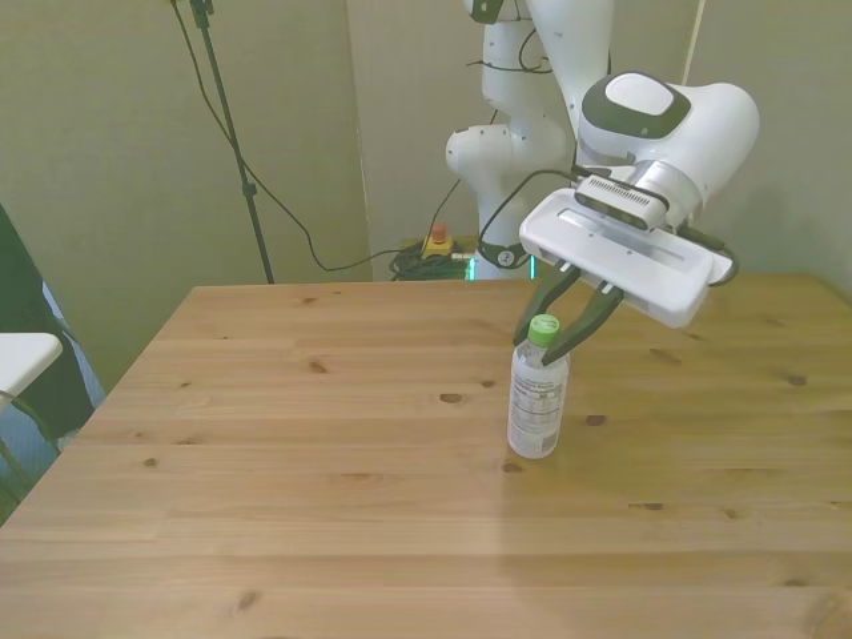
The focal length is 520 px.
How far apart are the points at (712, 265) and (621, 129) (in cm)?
17.2
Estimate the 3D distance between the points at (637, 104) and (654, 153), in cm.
5.3
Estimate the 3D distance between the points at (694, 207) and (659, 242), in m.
0.052
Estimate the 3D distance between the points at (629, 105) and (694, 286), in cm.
20.3
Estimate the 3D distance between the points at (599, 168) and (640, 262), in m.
0.154
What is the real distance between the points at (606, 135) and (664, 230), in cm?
12.3
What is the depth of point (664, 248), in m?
0.493
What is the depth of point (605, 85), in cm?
55.1
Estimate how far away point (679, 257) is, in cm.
48.5
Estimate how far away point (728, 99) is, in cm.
52.1
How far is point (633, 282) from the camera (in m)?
0.487
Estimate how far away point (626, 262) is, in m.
0.501
